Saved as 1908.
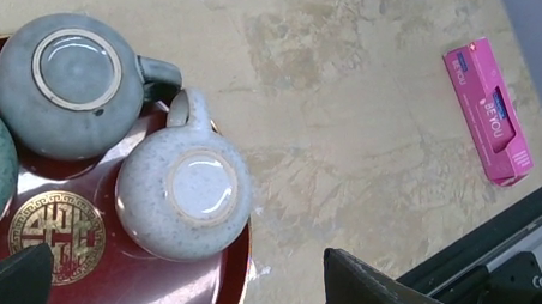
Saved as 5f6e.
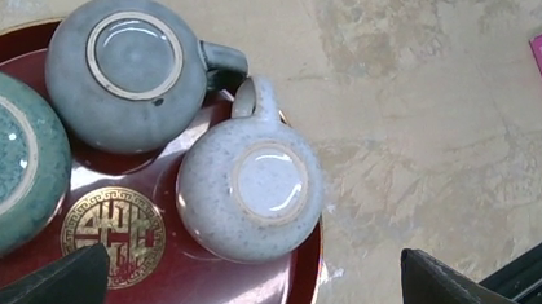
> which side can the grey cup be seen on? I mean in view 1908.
left
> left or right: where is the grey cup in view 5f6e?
left
